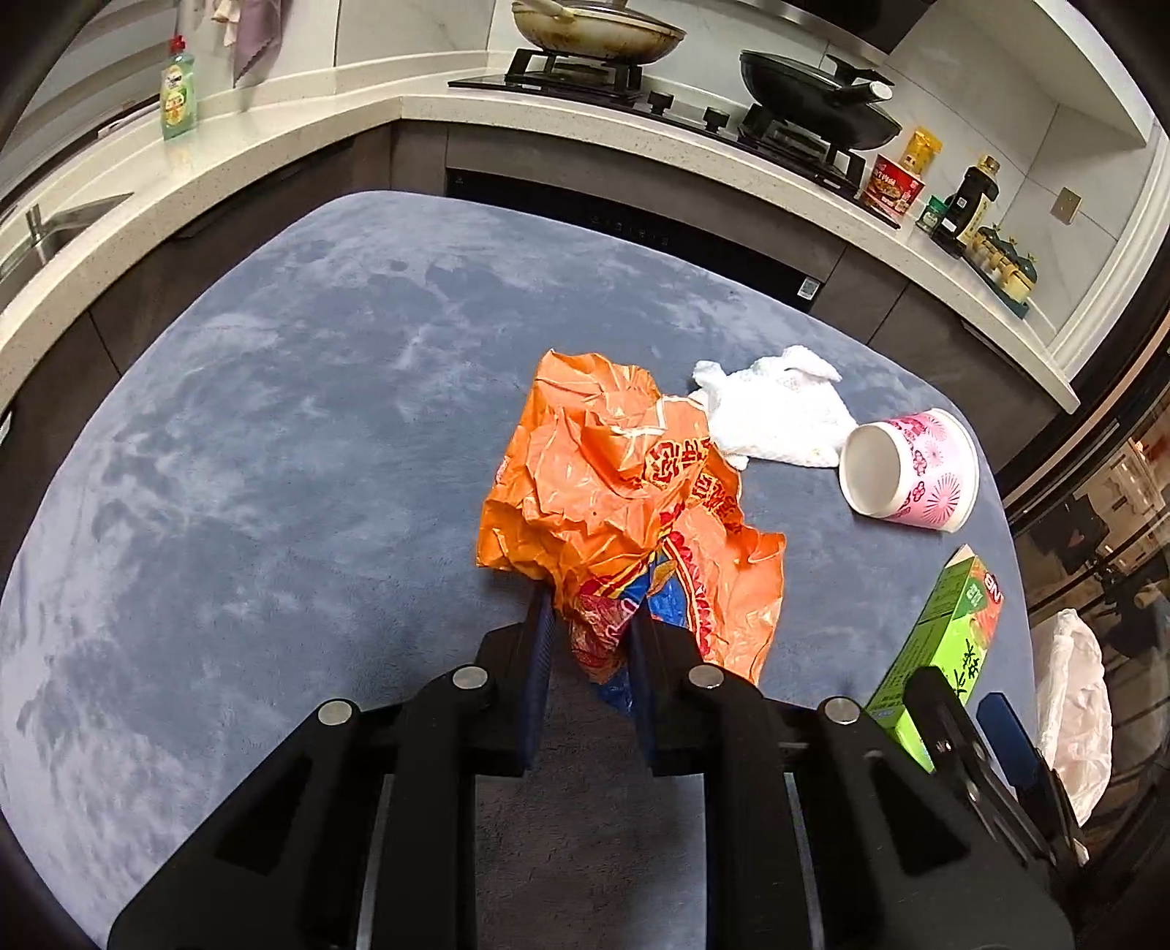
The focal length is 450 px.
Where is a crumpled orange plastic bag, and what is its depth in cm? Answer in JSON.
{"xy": [614, 475], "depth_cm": 10.6}
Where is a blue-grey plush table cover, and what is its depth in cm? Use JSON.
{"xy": [293, 438], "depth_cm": 17.5}
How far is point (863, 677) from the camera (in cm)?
17.0
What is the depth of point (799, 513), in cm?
21.7
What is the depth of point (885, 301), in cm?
53.6
